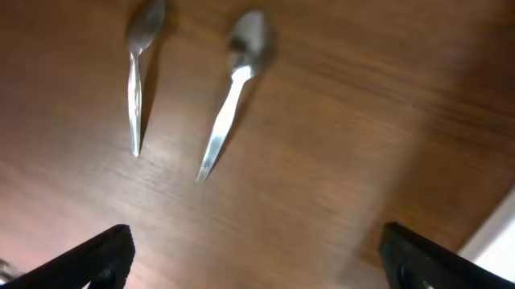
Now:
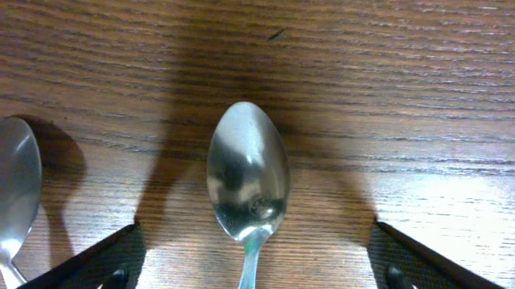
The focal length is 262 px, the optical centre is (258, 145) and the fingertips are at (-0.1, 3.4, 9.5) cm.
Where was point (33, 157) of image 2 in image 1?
[161, 10]
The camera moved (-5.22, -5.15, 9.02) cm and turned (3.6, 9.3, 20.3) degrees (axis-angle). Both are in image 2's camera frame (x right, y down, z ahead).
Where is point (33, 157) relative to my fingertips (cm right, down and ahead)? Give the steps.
In image 1: (161, 10)
Lens distortion: small
Without the rotation = (161, 10) rotated by (-3.6, -9.3, -20.3) degrees = (71, 71)
Disparity in y = 71 - 157 = -86 px
Pixels from centre = 71 - 145 = -74 px
Depth = (focal length × move down - pixels from centre × move ahead) / disparity = (262 × (-5.15) - (-74) × 9.02) / (-86) = (-1349.3 - (-667.48)) / (-86) = -681.82 / (-86) = 7.9 cm
Right of the camera = (x - centre x) × depth / focal length = (33 - 258) × 7.9 / 262 = -6.8 cm
Down from the camera = (y - centre y) × depth / focal length = (157 - 145) × 7.9 / 262 = 0.4 cm
From the fingertips = (right, down, depth) - fingertips = (-6.8, 0.4, 7.9) - (-0.1, 3.4, 9.5) = (-6.7, -3.0, -1.6) cm
Would closing now pinch that exact spot? no
